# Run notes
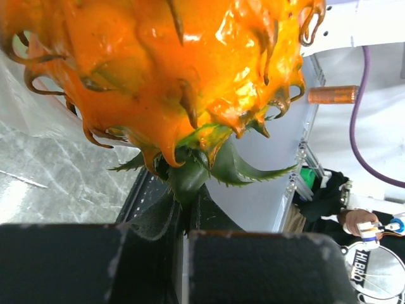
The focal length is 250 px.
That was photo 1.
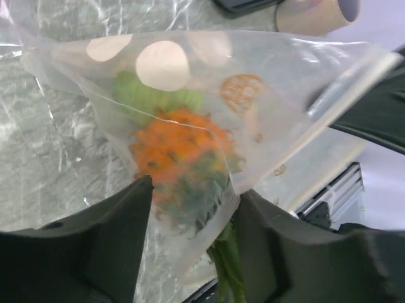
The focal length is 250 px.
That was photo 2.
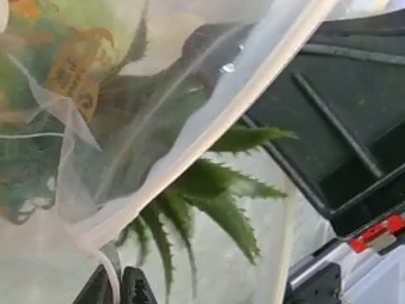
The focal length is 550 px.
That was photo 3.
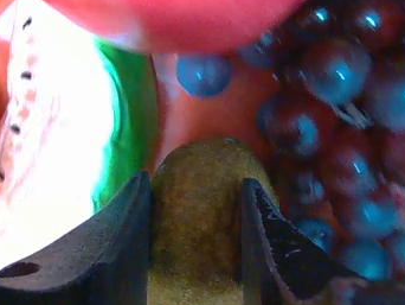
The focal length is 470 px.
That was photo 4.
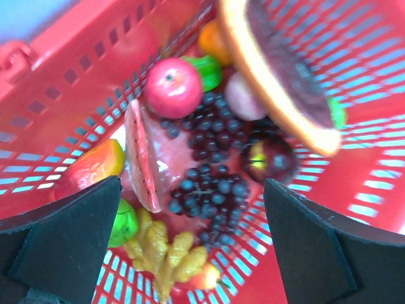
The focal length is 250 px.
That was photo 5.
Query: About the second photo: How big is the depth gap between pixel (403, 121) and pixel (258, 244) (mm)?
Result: 30 mm
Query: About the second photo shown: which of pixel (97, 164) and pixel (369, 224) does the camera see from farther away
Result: pixel (369, 224)
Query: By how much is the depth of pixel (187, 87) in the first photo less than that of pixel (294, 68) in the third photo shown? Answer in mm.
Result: 109 mm
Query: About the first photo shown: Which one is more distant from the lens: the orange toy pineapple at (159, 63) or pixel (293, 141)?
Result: pixel (293, 141)
